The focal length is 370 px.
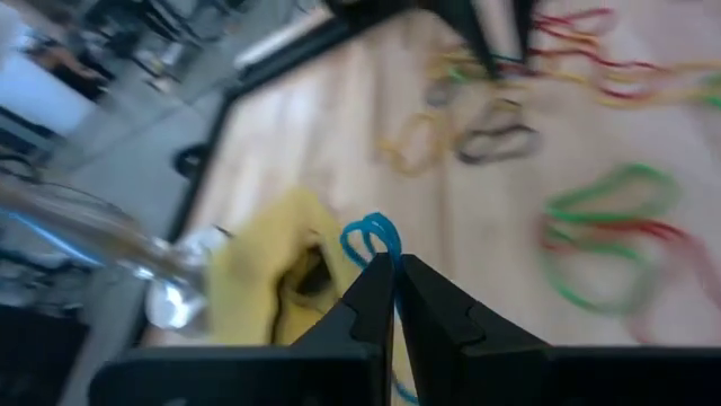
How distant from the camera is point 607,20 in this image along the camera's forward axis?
331mm

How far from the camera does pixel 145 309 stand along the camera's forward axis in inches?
18.53

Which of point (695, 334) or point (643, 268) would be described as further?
point (643, 268)

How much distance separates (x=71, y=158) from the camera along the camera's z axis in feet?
14.802

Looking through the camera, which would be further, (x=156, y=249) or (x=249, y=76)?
(x=249, y=76)

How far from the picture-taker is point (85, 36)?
3.774 m

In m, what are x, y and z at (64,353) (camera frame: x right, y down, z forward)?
(-1.800, 0.885, 2.172)

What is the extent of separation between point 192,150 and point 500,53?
50.6 cm

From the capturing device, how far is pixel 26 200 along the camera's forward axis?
305 millimetres

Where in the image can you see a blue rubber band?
[370, 236]

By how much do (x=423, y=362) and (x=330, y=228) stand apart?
0.251 meters

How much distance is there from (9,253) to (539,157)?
13.583 feet

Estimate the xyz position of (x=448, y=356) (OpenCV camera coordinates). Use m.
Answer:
(0.015, 0.026, 0.062)

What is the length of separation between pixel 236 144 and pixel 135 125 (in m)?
4.029

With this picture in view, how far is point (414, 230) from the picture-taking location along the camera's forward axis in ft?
1.074

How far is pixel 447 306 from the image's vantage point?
0.072 meters

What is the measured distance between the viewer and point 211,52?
383.4 cm

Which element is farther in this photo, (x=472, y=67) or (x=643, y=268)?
(x=472, y=67)
